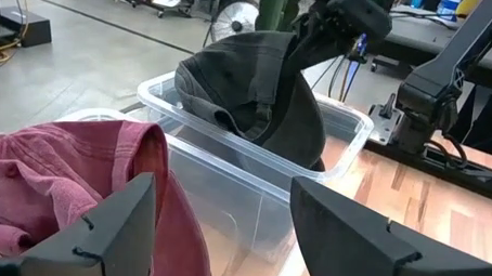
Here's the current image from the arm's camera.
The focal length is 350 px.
The left-right offset of the maroon hat at (64,185) with respect to the end effector is 8.5cm left.
For the fingertips to be even with the maroon hat at (64,185), the arm must advance 8.0cm.
